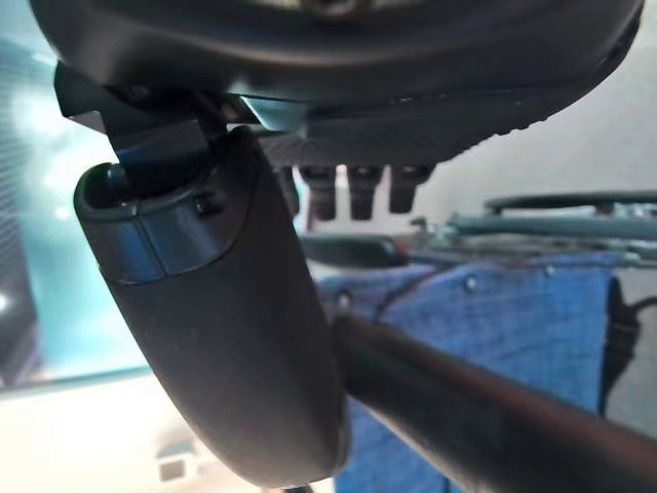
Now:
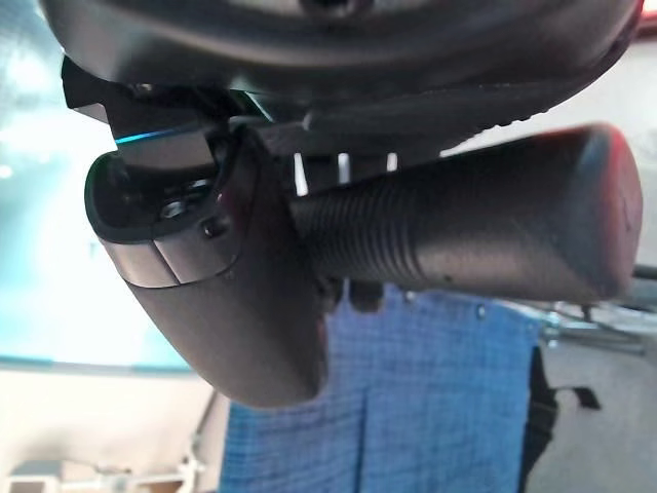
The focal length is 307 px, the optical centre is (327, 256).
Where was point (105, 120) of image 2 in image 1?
on the gripper
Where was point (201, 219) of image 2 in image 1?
on the gripper
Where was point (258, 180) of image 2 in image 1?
on the gripper
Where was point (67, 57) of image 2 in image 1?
on the gripper
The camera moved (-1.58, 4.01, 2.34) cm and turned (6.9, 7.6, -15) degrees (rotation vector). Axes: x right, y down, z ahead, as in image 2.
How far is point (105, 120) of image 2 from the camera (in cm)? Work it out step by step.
Same point in image 1: it moves with the camera, so can't triangulate
Estimated depth ≈ 5.4 cm
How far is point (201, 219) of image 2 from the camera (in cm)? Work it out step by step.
Same point in image 1: it moves with the camera, so can't triangulate
Estimated depth ≈ 5.1 cm
